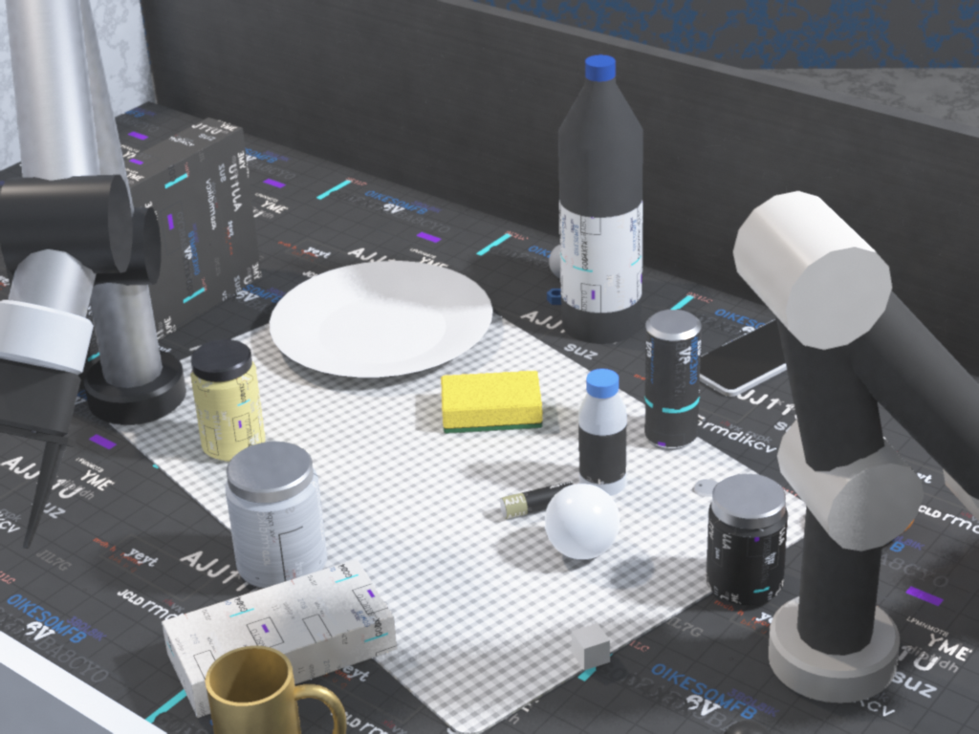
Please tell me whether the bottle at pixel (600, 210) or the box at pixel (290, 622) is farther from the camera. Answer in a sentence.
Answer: As for the bottle at pixel (600, 210) and the box at pixel (290, 622), the farther away is the bottle.
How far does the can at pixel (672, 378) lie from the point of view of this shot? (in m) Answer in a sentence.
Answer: The estimated depth of the can at pixel (672, 378) from the camera is 1.65 m.
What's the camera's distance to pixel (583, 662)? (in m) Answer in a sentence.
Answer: Pixel (583, 662) is at a depth of 1.44 m.
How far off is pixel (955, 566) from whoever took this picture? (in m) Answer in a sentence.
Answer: Looking through the camera, pixel (955, 566) is about 1.54 m away.
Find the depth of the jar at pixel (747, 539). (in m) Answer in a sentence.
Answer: From the viewpoint of this photo, the jar at pixel (747, 539) is 1.46 m away.
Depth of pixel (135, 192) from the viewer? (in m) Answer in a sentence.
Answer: Pixel (135, 192) lies at roughly 1.82 m from the camera.
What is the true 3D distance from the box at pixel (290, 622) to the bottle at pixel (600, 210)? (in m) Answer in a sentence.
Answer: A straight line from the box at pixel (290, 622) to the bottle at pixel (600, 210) would be 0.58 m long.
